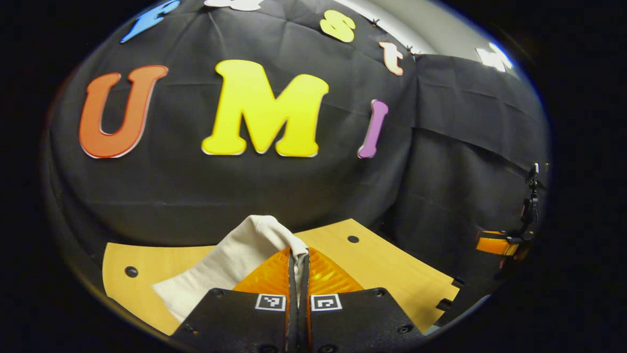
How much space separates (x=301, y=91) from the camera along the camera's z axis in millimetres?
442

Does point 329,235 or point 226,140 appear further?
point 329,235

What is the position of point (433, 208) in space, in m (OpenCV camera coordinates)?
(0.686, 0.200, 0.783)

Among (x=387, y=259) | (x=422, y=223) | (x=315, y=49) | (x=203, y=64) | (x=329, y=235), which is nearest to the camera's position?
(x=203, y=64)

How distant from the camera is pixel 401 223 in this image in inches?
36.06

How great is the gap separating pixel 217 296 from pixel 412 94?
3.676ft

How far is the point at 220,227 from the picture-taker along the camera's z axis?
1.481ft

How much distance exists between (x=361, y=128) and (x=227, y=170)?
0.509m

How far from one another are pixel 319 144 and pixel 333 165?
11.4cm

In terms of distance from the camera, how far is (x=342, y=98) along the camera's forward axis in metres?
0.527

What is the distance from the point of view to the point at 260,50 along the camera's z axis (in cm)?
33.8

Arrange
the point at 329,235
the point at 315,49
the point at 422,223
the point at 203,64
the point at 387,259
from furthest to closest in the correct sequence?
the point at 422,223
the point at 329,235
the point at 387,259
the point at 315,49
the point at 203,64

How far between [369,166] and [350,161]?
15.3cm

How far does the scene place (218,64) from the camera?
0.962 feet

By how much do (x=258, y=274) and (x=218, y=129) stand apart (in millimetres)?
393

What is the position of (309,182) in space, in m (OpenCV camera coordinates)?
(-0.014, 0.024, 0.584)

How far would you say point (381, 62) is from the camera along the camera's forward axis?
0.560 m

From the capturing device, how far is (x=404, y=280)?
41.4cm

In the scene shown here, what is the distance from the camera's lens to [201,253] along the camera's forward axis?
0.387m

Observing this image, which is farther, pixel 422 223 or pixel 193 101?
pixel 422 223

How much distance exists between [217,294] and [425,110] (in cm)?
112.1

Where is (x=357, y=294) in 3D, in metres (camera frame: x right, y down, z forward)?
(0.023, 0.065, 0.062)
